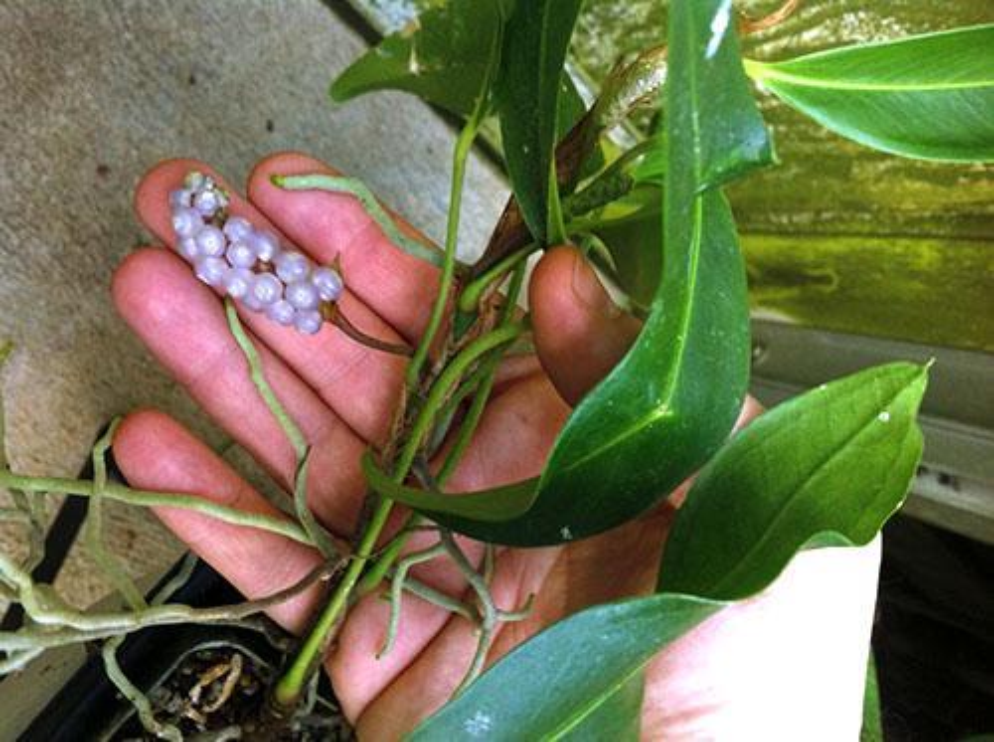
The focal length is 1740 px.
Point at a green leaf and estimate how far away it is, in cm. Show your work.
Pixel: (798, 482)
Edges: (661, 587), (925, 382)
Apparent span = sqrt((925 - 661)**2 + (587 - 382)**2) = 334 px
True span ~ 7.0 cm
Depth = focal length * true span / apparent span = 1740 * 7.0 / 334 = 36.5 cm
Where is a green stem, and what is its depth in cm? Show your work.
Pixel: (382, 516)
Edges: (279, 703), (509, 325)
Apparent span = sqrt((509 - 279)**2 + (703 - 325)**2) = 442 px
True span ~ 10.7 cm
Depth = focal length * true span / apparent span = 1740 * 10.7 / 442 = 42.1 cm
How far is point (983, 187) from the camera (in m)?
0.544
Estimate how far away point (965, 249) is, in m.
0.571
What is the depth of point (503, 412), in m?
0.463
